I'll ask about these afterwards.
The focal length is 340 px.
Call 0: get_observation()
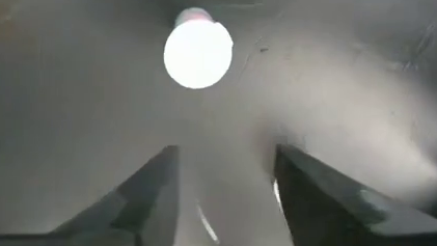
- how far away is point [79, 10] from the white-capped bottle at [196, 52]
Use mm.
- 101 millimetres.
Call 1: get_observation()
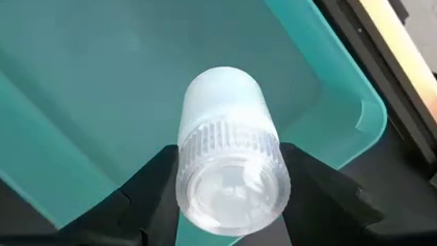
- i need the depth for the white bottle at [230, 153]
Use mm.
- 88 millimetres.
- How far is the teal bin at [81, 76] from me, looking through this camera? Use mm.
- 234 millimetres.
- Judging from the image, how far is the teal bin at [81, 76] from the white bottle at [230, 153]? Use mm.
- 183 millimetres.
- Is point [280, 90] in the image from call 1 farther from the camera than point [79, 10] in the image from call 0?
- Yes.
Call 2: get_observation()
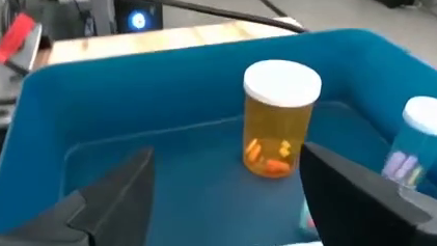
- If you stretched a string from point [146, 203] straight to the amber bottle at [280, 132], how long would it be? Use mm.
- 128 millimetres.
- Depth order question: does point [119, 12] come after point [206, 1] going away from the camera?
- No.
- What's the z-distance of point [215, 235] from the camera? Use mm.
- 195 millimetres.
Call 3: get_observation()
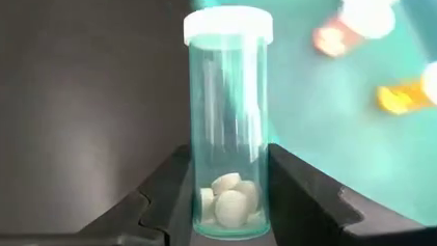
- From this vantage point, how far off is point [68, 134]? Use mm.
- 252 millimetres.
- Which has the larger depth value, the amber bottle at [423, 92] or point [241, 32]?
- The amber bottle at [423, 92].
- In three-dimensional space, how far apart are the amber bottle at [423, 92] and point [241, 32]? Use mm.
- 208 millimetres.
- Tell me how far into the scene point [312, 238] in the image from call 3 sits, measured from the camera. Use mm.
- 72 millimetres.
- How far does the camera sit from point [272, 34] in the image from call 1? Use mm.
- 237 millimetres.
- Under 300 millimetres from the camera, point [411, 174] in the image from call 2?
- Yes.
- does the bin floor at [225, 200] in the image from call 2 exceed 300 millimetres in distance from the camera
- No.
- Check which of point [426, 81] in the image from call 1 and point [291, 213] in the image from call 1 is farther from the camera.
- Point [426, 81] in the image from call 1.
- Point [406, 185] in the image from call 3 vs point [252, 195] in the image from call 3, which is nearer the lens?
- Point [252, 195] in the image from call 3.
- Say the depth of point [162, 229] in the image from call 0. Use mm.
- 79 millimetres.
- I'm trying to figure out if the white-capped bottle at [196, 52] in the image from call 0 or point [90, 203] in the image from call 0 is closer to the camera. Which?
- The white-capped bottle at [196, 52] in the image from call 0.
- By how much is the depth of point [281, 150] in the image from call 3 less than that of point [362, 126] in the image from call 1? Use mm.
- 112 millimetres.
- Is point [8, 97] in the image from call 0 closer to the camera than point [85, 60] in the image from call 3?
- Yes.
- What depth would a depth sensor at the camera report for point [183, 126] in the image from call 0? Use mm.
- 221 millimetres.
